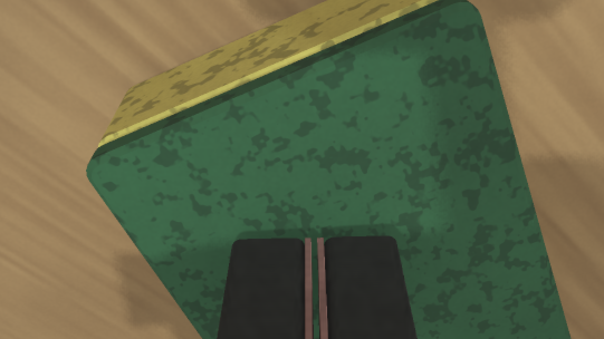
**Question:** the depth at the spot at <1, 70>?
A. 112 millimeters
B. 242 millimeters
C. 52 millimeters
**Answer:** A

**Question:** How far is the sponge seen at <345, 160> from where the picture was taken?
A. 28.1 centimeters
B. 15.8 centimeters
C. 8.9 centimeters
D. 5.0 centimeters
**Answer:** C

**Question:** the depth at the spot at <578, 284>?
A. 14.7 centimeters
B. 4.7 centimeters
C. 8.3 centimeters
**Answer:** A

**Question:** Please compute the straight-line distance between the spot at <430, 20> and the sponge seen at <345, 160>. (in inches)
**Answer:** 0.9 inches

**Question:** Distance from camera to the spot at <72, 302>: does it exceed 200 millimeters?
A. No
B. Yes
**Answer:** A

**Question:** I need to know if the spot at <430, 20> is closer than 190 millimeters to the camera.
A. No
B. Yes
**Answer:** B

